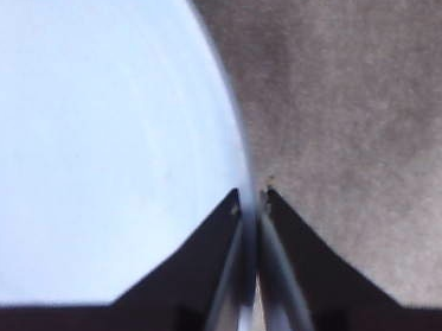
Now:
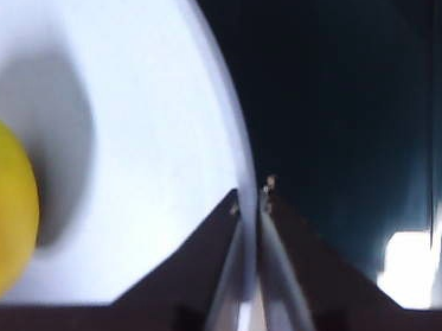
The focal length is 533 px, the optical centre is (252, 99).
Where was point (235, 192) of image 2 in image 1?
on the gripper
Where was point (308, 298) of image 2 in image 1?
on the gripper
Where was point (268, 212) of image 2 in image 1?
on the gripper
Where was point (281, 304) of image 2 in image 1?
on the gripper
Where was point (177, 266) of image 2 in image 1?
on the gripper
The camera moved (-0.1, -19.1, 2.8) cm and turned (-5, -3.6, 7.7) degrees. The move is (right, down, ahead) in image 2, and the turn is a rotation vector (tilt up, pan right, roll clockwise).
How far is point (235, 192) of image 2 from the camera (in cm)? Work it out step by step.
Same point in image 1: it moves with the camera, so can't triangulate
Depth: about 12.6 cm
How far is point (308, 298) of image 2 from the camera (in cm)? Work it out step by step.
Same point in image 1: it moves with the camera, so can't triangulate
Depth: about 8.2 cm
